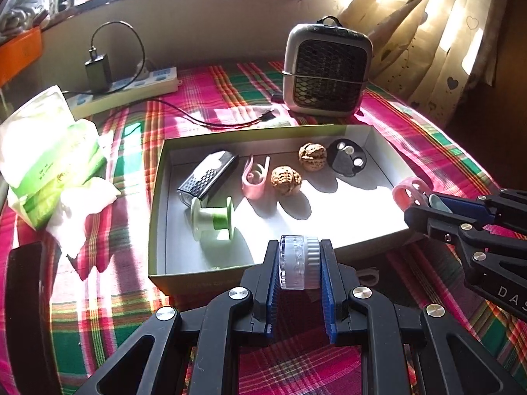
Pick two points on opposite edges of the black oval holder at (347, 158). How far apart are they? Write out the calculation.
Real span ≈ 4.5 cm
Opposite edges: (331, 143), (360, 171)
Apparent span = √((360 - 331)² + (171 - 143)²) = 40 px
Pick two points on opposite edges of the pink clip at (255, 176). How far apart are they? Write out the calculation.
Real span ≈ 2.2 cm
Opposite edges: (242, 174), (266, 179)
Apparent span = √((266 - 242)² + (179 - 174)²) = 25 px
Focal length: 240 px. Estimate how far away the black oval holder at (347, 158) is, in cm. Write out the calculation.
Depth = focal length × real span / apparent span = 240 × 4.5 / 40 = 27.0 cm
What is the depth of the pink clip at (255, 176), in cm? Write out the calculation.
Depth = focal length × real span / apparent span = 240 × 2.2 / 25 = 21.1 cm
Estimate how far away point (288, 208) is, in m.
0.216
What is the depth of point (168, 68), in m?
0.374
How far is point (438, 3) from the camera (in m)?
0.480
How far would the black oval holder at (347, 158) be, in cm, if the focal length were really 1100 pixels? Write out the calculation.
Depth = focal length × real span / apparent span = 1100 × 4.5 / 40 = 123.8 cm
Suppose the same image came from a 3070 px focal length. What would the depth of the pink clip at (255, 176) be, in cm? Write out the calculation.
Depth = focal length × real span / apparent span = 3070 × 2.2 / 25 = 270.2 cm
